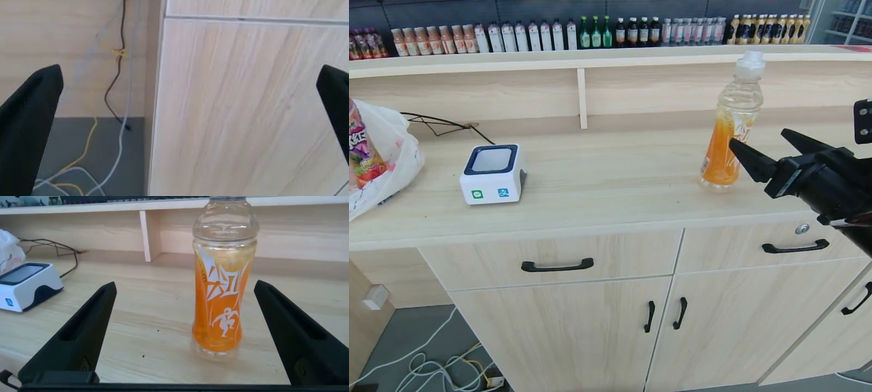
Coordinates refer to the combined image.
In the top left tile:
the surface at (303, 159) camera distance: 67.8cm
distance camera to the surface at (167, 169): 69.1cm
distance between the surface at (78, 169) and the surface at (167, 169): 57.5cm
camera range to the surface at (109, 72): 113.8cm
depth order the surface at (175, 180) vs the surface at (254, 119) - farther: the surface at (175, 180)
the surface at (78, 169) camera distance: 116.5cm
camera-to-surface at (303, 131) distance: 60.9cm
